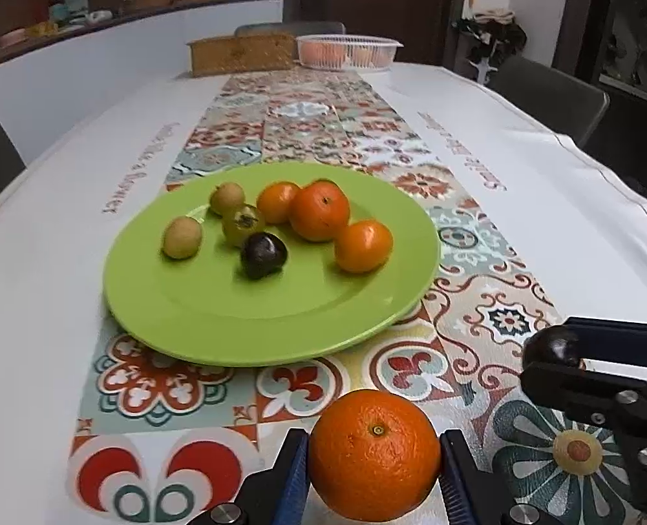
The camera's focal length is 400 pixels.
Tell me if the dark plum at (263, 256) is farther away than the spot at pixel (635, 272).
nope
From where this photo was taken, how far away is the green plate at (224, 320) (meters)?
The green plate at (224, 320) sits about 0.208 meters away.
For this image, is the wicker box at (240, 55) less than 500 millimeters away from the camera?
nope
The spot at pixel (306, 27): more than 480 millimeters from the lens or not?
yep
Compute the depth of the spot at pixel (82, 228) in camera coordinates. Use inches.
Roughly 12.5 inches from the viewpoint.
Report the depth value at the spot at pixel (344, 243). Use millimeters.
Roughly 232 millimeters from the viewpoint.
